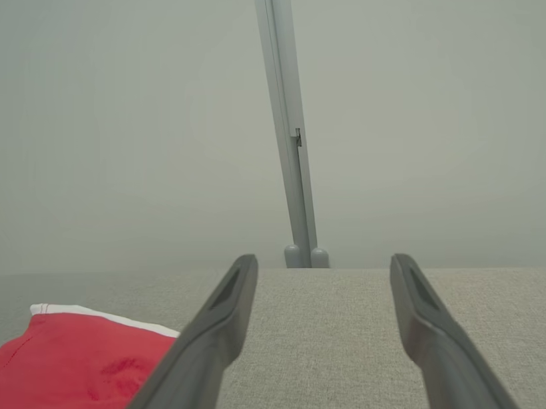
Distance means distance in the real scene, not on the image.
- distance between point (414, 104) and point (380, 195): 17.8 centimetres
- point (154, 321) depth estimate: 35.9 centimetres
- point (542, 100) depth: 50.0 centimetres
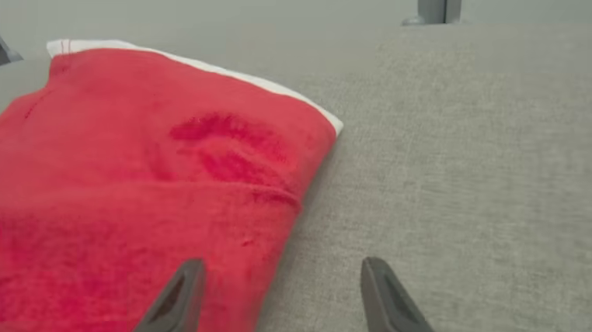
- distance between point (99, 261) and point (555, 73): 22.9 centimetres
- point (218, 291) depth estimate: 10.5 centimetres
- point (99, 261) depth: 10.6 centimetres
